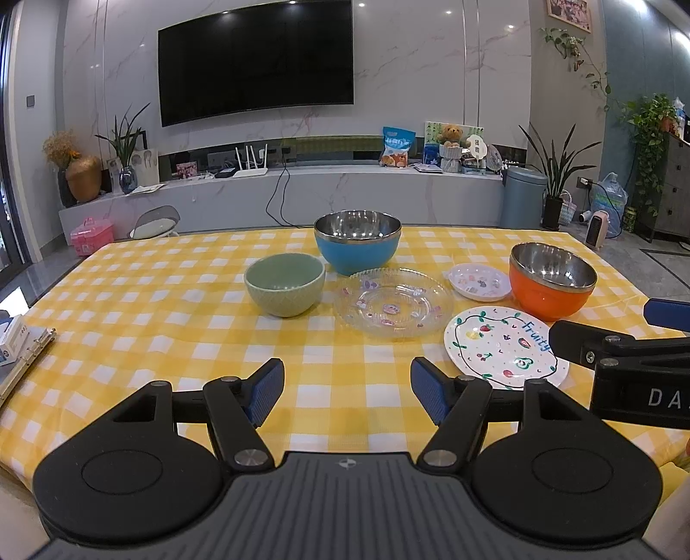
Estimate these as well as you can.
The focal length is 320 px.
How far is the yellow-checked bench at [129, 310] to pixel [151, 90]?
1.88 meters
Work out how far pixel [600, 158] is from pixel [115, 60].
3.47 meters
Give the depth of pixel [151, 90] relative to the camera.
1.45 meters
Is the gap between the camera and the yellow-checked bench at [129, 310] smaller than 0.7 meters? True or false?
True
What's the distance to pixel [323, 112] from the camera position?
1.65 meters
